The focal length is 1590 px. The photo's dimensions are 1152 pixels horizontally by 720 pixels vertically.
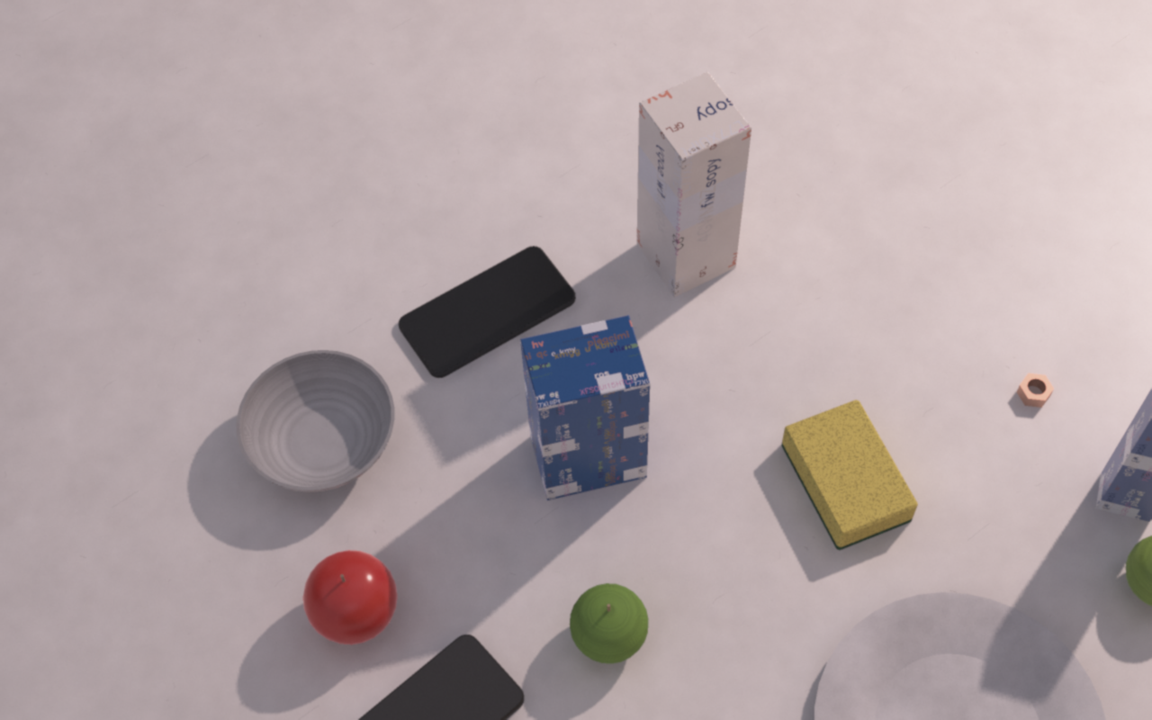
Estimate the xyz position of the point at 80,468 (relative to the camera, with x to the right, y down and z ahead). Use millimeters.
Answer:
(-433, 95, 1388)

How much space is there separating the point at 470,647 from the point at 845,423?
36.9 centimetres

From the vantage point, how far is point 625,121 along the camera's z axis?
1.57 meters

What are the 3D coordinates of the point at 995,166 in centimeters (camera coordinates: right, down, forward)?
(40.4, -18.6, 152.8)

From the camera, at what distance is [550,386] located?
1227mm

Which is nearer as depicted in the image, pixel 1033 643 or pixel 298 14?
pixel 1033 643

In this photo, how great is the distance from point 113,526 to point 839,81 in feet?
2.67

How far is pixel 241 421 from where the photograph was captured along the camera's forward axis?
1.36m

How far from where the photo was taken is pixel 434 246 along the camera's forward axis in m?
1.50

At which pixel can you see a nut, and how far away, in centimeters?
[1037,382], 140.1 centimeters

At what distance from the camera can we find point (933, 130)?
1552 mm

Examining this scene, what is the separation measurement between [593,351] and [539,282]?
0.778 feet

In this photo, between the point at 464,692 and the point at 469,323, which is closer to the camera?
the point at 464,692

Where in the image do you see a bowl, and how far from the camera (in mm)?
(315, 420), 1402 mm

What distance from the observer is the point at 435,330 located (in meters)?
1.44

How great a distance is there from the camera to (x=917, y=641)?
1282mm

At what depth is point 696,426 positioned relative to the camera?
1.40 m

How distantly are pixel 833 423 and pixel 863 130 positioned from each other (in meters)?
0.35
